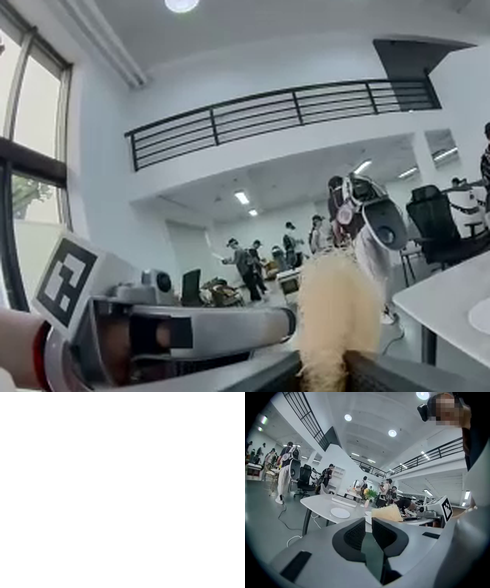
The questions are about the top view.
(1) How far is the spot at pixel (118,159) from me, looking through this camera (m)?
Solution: 3.945 m
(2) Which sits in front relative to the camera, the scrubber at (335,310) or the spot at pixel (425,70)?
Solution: the scrubber at (335,310)
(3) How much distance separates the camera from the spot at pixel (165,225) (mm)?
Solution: 4793 mm
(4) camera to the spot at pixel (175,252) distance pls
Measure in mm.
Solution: 4698 mm
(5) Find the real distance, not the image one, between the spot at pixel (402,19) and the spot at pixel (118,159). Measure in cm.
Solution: 594.7 cm
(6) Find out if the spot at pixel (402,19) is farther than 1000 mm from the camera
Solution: yes
